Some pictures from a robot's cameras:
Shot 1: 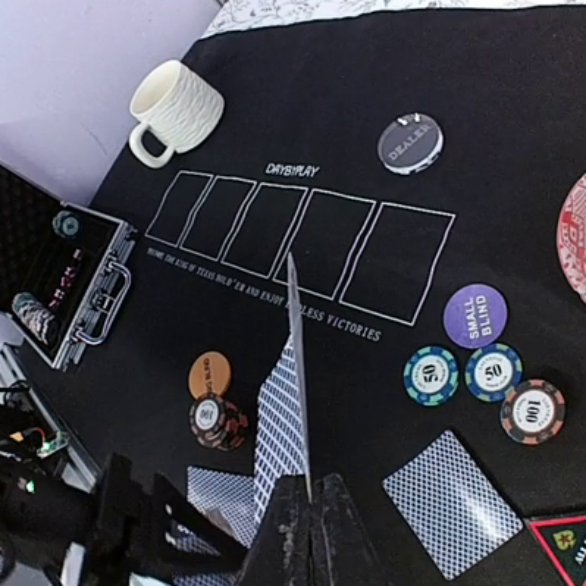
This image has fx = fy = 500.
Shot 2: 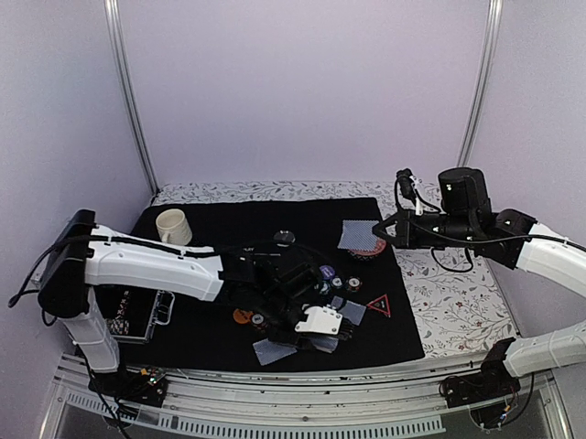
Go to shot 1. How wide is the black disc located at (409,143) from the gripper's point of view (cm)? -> 6.0
